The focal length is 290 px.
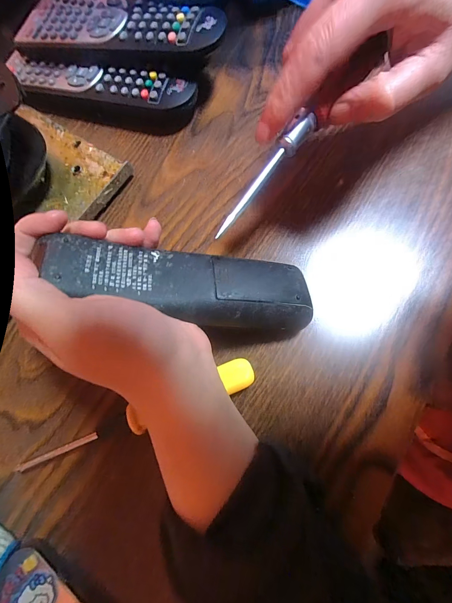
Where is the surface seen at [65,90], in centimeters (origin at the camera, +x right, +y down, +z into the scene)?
(-14.0, -18.3, 25.1)

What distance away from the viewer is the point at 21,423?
7.87 inches

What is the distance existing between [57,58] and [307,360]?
0.33m

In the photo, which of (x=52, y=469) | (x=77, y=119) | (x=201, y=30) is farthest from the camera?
(x=77, y=119)

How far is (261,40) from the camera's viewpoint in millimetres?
268

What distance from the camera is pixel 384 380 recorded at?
18.4 cm

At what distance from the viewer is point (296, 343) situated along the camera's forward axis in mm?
197

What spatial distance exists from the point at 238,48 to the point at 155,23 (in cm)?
8.2

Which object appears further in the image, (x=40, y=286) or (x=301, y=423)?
(x=301, y=423)

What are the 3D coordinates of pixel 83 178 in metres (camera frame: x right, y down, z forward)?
(-0.120, -0.103, 0.242)

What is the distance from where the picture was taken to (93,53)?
243 millimetres

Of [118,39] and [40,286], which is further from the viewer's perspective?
[118,39]

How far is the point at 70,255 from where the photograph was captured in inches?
5.39

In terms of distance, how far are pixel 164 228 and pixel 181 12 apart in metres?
0.17

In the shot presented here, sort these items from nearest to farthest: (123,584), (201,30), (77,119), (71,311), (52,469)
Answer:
(71,311) → (123,584) → (52,469) → (201,30) → (77,119)

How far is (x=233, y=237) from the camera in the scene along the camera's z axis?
0.724 feet

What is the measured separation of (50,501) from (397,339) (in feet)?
0.81

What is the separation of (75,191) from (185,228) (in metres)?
0.10

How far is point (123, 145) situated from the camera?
0.26 m

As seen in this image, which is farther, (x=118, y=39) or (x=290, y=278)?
(x=118, y=39)

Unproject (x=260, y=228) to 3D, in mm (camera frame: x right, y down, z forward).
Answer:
(26, -56, 220)

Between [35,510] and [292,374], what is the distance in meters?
0.19

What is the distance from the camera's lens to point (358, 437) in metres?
0.18
